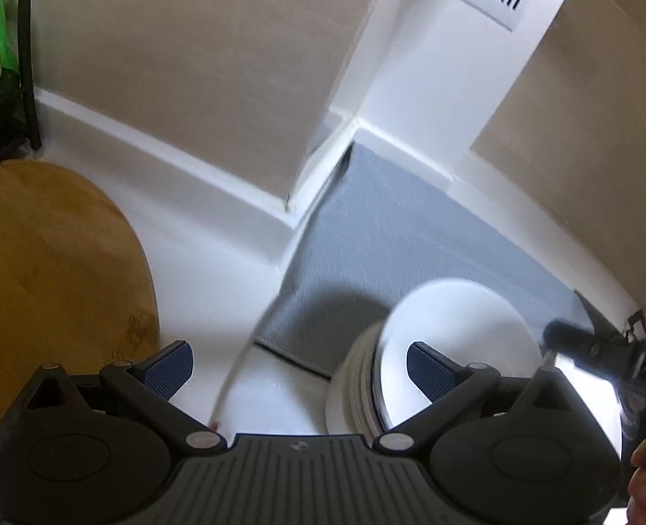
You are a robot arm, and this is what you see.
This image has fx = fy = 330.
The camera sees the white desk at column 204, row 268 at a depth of 24.7cm.
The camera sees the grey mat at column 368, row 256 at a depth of 31.1cm.
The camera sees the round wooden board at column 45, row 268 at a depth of 17.2cm.
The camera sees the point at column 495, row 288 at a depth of 36.0cm.
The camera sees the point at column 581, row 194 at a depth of 42.7cm.
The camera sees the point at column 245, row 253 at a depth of 26.6cm.
